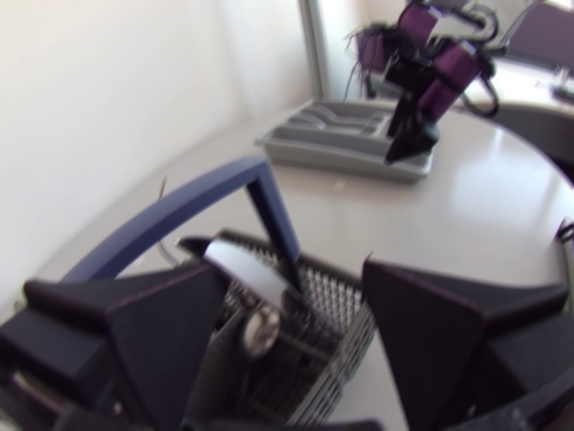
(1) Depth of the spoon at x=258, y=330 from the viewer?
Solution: It's roughly 6.7 inches from the lens.
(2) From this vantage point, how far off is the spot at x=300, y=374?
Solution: Depth: 7.3 inches.
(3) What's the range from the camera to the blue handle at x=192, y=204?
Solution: That's 4.6 inches.
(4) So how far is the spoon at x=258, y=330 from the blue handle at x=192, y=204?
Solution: It's about 4.0 inches.
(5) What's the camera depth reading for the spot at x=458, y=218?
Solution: Close to 13.8 inches.
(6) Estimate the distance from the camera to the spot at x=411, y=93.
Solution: Roughly 11.7 inches.
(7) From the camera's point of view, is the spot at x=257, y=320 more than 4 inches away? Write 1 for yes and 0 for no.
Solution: 1
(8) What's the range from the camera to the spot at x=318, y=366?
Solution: I'd estimate 6.2 inches.
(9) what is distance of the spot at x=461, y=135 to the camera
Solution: Depth: 21.3 inches.
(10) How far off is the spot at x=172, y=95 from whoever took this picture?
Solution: I'd estimate 26.1 inches.
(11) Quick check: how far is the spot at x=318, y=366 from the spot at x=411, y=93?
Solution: Just about 12.7 inches.
